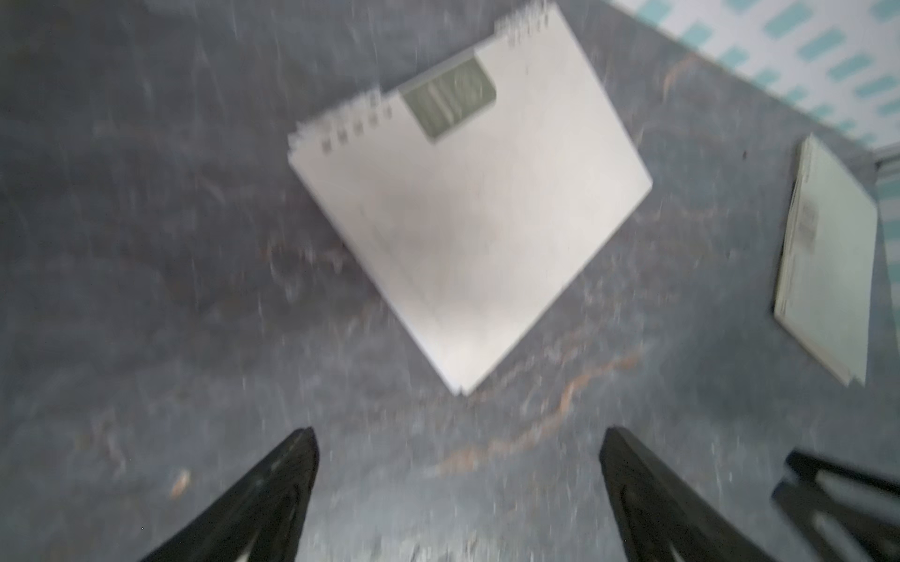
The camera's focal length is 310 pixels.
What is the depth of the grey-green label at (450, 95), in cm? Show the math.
Real size ≈ 3.1 cm
Edge pixels: (438, 75), (465, 119)
Size in the image = sqrt((465 - 438)^2 + (119 - 75)^2) = 52 px
Distance = focal length * real size / size in the image = 310 * 3.1 / 52 = 18.5 cm
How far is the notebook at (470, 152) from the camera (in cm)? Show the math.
Real size ≈ 15.6 cm
Edge pixels: (418, 77), (565, 288)
Size in the image = sqrt((565 - 418)^2 + (288 - 77)^2) = 257 px
Distance = focal length * real size / size in the image = 310 * 15.6 / 257 = 18.8 cm
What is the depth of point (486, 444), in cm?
18.2
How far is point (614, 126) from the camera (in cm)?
24.8
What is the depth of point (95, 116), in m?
0.135
